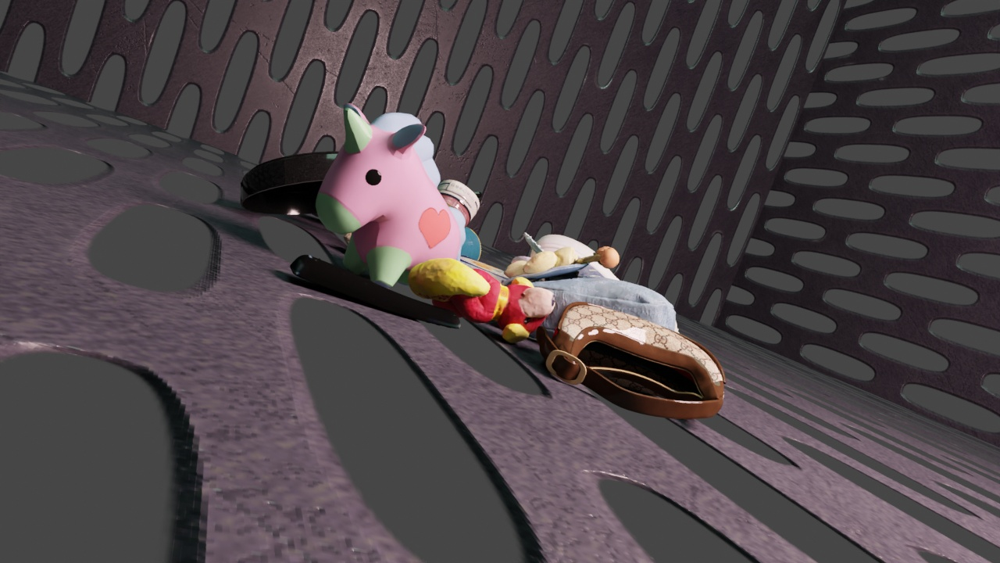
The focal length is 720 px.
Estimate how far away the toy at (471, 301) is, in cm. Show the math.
Edges: (417, 264), (539, 326)
Physical size ~ 13.0 cm
Size in pixels = sqrt((539 - 417)**2 + (326 - 264)**2) = 137 px
Distance from the camera = focal length * physical size / size in pixels = 720 * 13.0 / 137 = 68.3 cm
